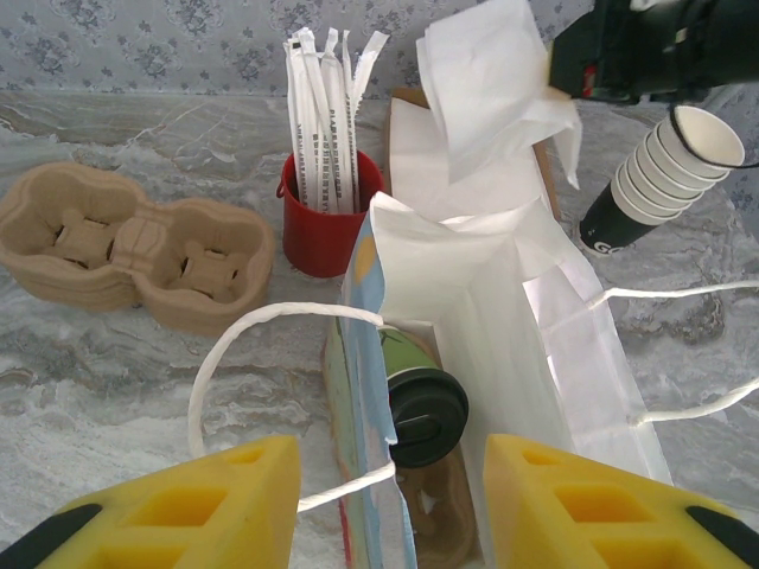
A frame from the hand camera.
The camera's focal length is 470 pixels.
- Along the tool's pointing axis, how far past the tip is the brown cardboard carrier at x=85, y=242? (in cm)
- around 31.3 cm
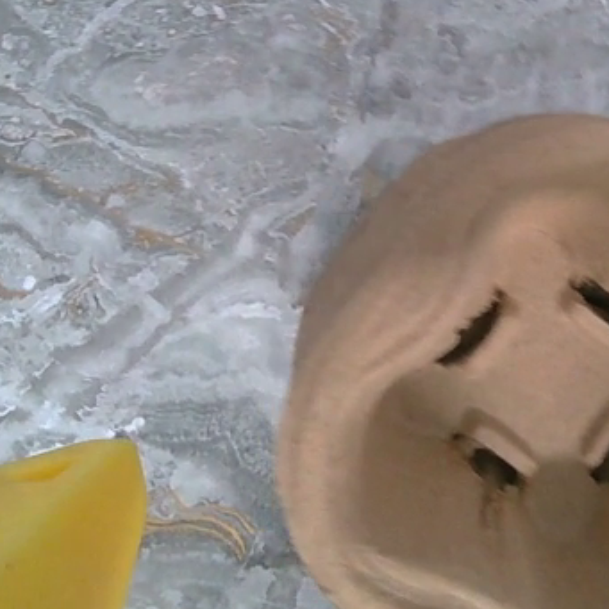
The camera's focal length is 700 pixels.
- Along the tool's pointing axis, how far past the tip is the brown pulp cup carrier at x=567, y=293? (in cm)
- around 6.8 cm
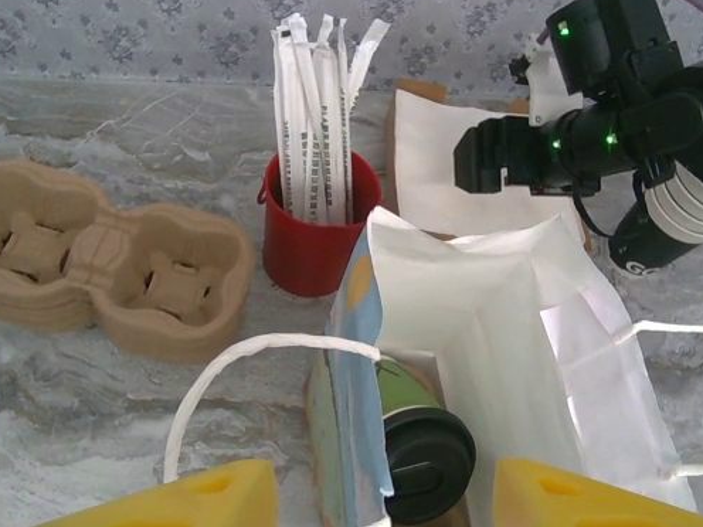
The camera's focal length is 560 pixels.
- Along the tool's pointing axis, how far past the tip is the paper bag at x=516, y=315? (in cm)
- around 23.3 cm
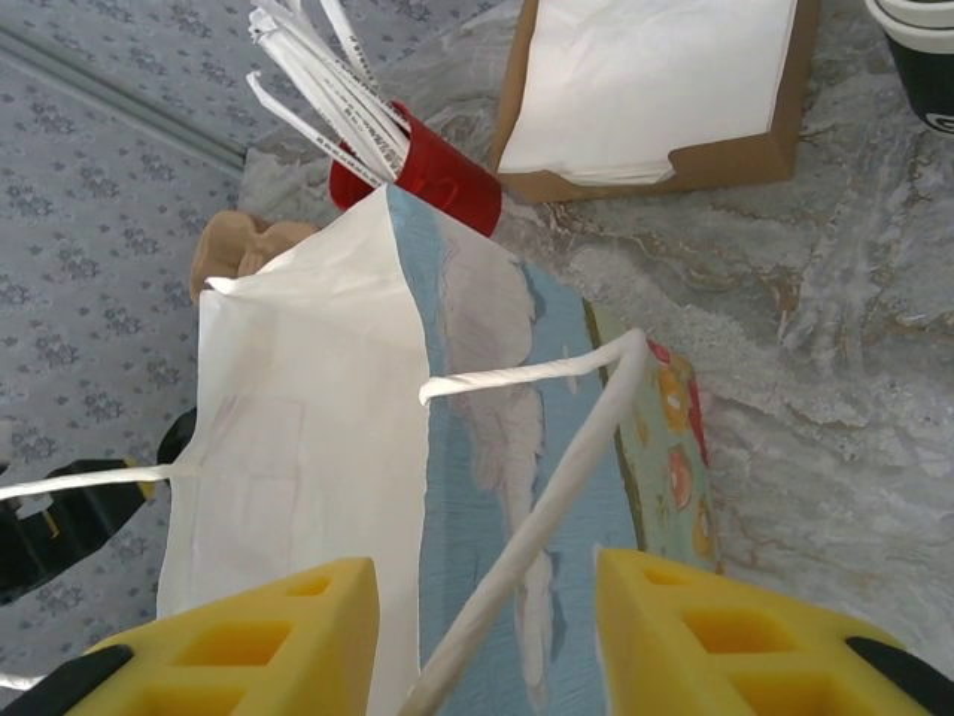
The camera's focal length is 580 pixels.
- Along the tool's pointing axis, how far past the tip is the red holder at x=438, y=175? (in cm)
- around 39.9 cm
